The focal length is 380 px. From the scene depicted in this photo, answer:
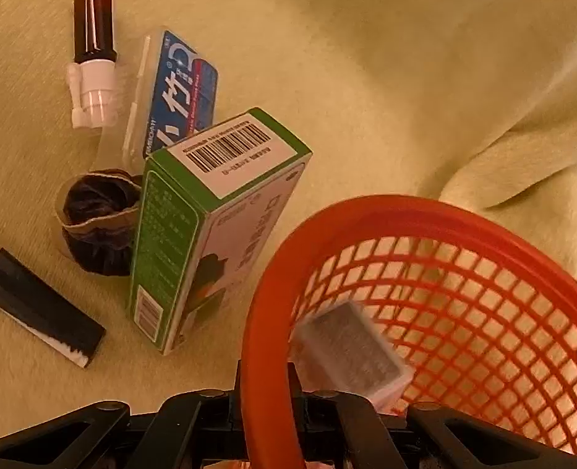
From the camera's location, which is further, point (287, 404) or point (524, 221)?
point (524, 221)

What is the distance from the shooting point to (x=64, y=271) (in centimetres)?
18.3

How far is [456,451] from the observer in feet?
0.220

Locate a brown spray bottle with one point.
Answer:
(94, 45)

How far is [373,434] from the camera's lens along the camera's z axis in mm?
78

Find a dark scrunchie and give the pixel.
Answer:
(102, 221)

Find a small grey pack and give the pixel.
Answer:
(352, 361)

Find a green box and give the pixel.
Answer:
[204, 231]

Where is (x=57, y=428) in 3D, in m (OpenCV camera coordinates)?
(-0.052, 0.043, 0.071)

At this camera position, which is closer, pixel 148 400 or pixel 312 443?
pixel 312 443

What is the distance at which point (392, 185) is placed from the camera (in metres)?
0.326

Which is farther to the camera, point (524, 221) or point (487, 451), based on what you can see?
point (524, 221)

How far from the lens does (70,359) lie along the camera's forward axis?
167mm

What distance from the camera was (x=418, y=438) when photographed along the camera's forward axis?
0.262ft

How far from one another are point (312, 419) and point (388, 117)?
305 mm

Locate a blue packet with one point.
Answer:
(176, 94)

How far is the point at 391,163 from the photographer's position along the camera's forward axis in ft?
1.091

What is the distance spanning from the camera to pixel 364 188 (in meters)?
0.306

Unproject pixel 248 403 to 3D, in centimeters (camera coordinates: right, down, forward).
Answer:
(-0.9, 4.1, 9.0)

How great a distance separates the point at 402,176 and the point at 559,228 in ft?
0.531

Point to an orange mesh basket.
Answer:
[477,224]

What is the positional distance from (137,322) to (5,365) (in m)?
0.073

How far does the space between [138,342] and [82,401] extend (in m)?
0.043
